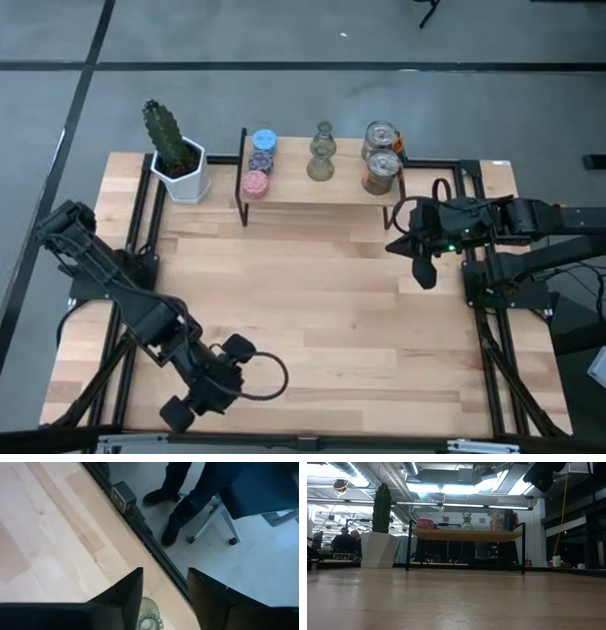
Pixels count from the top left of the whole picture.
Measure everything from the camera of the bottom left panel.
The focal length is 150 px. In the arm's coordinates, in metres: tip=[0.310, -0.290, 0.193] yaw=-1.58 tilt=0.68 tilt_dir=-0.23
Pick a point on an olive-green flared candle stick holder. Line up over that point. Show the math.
Olive-green flared candle stick holder: pixel (147, 622)
Where the gripper would land: (138, 588)
Error right in the image ≈ 0.019 m
Error up in the image ≈ -0.062 m
Image right, in the arm's axes = (cos(yaw), sin(yaw)) = (cos(-1.58), sin(-1.58)) = (-0.009, -1.000)
Image up, in the arm's axes = (-sin(yaw), cos(yaw)) = (1.000, -0.009)
Move = error right · image right + error up · image up = 0.019 · (-0.009, -1.000) + (-0.062) · (1.000, -0.009) = (-0.062, -0.018) m
New position = tip + move = (0.310, -0.290) + (-0.062, -0.018) = (0.248, -0.308) m
Distance to move = √((-0.062)² + (-0.018)²) = 0.065 m
Already lined up (within 0.02 m)? 0.065 ≥ 0.02, so no
